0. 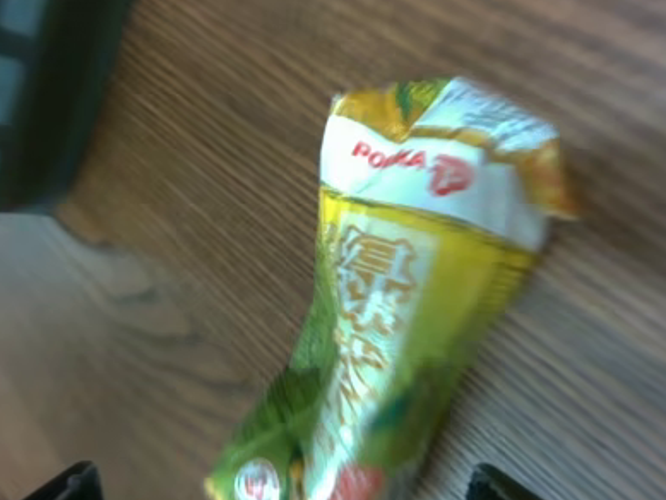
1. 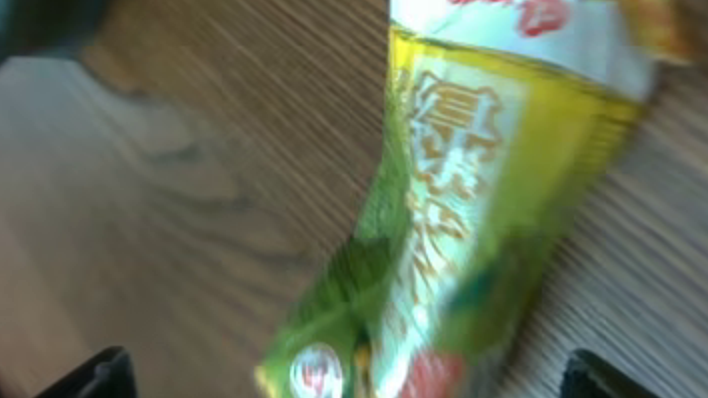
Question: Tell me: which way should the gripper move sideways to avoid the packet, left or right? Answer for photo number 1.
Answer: left

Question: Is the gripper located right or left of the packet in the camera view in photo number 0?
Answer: left

